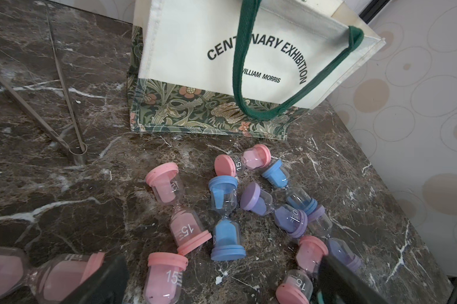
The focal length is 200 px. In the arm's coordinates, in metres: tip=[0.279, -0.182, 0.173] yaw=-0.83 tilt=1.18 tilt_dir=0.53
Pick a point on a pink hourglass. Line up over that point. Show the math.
Pink hourglass: at (166, 280)
Spot straight below the gripper: (159, 291)
Error right in the picture ≈ 0.005 m
Error up in the picture ≈ 0.008 m
Picture right, in the arm's axes = (cos(yaw), sin(yaw)) = (cos(-0.83), sin(-0.83)) = (0.675, -0.738)
Picture up, in the arm's axes = (-sin(yaw), cos(yaw)) = (0.738, 0.675)
Move = error right × picture right + error up × picture up = 0.005 × (0.675, -0.738) + 0.008 × (0.738, 0.675) = (0.009, 0.002) m
Target = tip + move = (0.279, -0.182) + (0.009, 0.002) = (0.288, -0.180) m
Distance to move = √(0.009² + 0.002²) = 0.009 m
Already lined up (within 0.02 m)? 0.009 < 0.02, so yes
